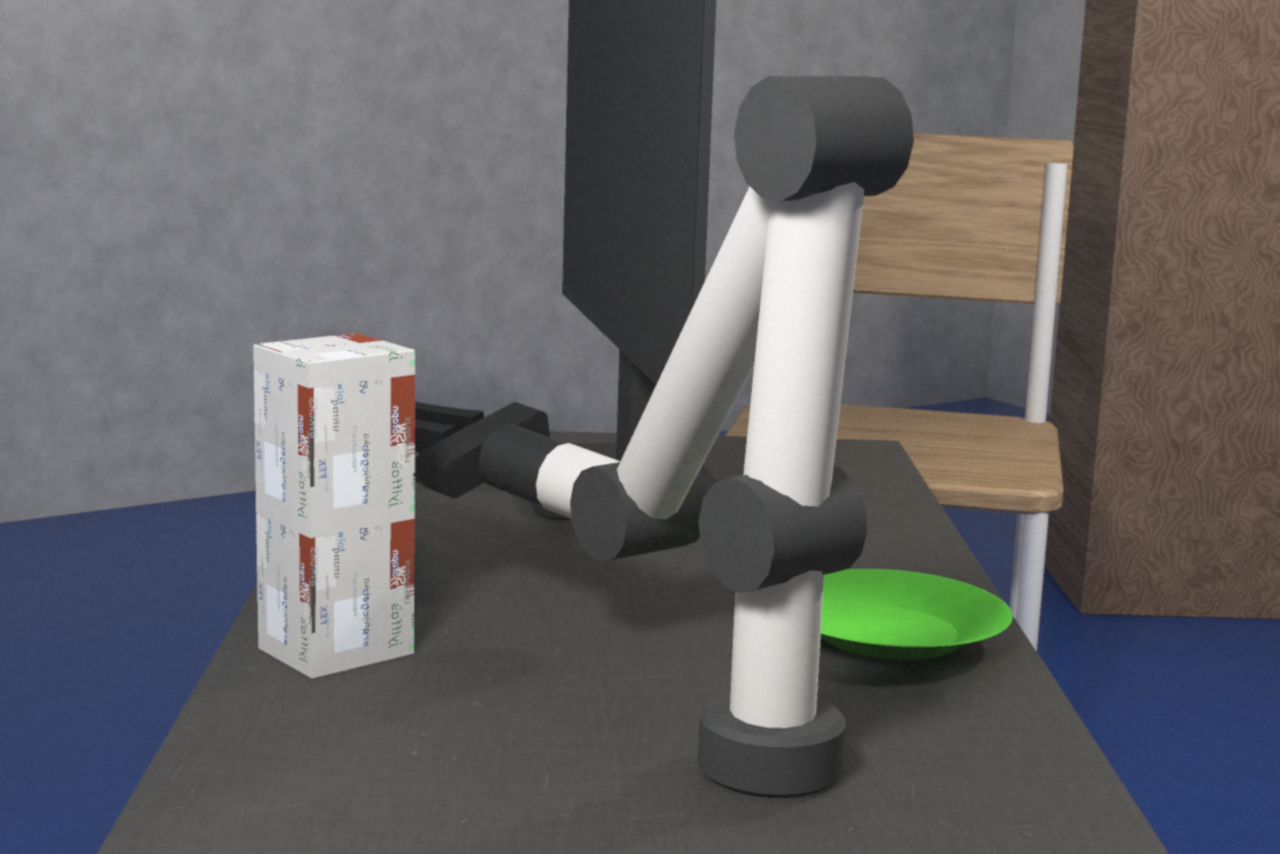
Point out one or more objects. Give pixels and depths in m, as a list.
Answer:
- box (335, 501): 1.112 m
- monitor (637, 184): 1.469 m

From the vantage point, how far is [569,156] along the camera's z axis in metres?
1.772

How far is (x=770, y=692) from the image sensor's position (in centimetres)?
98.1

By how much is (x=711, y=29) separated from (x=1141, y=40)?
6.221 ft

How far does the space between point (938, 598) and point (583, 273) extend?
0.566 m

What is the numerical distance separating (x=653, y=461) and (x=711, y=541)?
5.49 inches

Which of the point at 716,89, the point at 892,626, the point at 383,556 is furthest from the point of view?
the point at 716,89

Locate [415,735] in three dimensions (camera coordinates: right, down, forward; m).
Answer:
(-0.129, 0.177, 1.048)

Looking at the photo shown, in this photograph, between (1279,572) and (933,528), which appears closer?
(933,528)

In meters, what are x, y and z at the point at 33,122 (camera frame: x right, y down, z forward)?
(-1.123, -0.564, 3.386)

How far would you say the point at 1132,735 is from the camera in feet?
8.726

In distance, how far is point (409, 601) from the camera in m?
1.164

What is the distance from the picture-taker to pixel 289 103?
365.5cm

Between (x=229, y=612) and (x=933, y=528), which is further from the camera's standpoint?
(x=229, y=612)

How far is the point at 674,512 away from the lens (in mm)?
1160

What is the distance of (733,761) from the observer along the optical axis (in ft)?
3.213

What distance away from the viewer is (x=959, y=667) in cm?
118.4

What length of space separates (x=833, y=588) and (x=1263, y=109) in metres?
2.009
